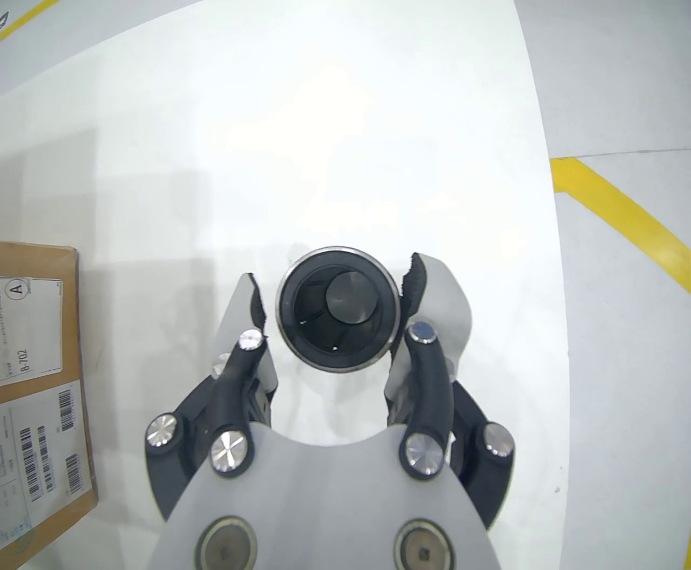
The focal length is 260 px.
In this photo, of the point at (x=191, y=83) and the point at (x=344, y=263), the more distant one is the point at (x=191, y=83).
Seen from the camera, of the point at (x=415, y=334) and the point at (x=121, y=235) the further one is the point at (x=121, y=235).
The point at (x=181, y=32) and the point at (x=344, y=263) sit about twenty-five centimetres from each other.
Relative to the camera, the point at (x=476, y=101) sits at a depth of fifteen centimetres.
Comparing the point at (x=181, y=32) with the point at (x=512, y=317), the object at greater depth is the point at (x=181, y=32).
